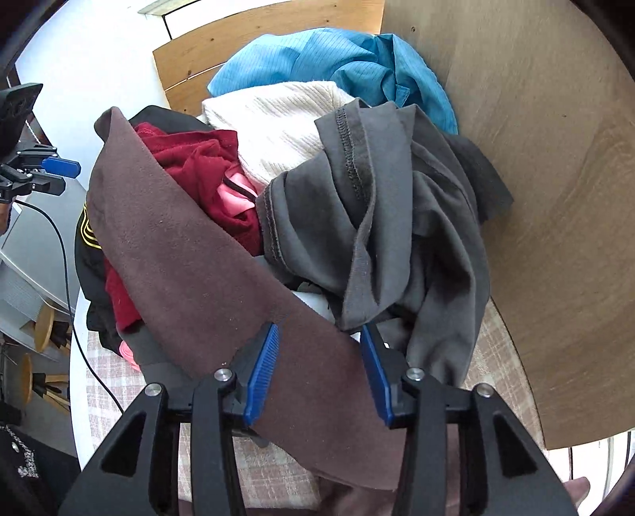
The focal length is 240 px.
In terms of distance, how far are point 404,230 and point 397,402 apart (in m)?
0.090

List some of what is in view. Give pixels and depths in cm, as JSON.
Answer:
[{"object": "brown fleece", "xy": [191, 270], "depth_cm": 12.1}]

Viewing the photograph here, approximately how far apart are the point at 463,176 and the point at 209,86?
0.345 m

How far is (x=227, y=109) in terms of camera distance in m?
0.196

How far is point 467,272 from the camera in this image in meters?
0.121

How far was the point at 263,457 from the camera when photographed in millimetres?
170

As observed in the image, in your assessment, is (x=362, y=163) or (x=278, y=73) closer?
(x=362, y=163)

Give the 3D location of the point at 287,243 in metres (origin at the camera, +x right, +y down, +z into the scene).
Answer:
(-0.018, -0.012, 0.142)

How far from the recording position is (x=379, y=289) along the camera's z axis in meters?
0.127

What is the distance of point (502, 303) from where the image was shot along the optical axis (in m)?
0.193

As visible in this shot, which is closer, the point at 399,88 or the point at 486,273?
the point at 486,273

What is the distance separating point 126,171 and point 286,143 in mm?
129

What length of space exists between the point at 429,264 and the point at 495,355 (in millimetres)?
143

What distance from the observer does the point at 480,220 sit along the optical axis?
17.1 cm

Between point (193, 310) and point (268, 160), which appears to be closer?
point (193, 310)

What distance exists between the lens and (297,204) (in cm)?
14.2

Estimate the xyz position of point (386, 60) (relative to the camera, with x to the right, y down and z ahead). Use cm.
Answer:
(8.6, -25.3, 21.7)

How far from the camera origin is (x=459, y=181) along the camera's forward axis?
0.149m
